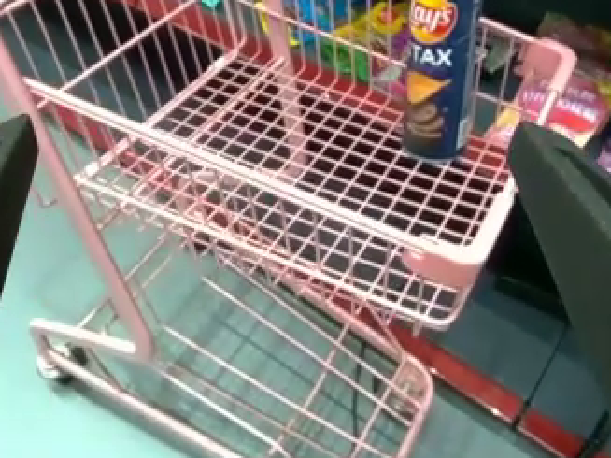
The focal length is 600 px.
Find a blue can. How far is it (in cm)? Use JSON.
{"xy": [441, 49], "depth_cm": 54.0}
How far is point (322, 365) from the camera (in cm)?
107.1
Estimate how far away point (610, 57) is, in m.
0.914
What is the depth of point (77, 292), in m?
1.206
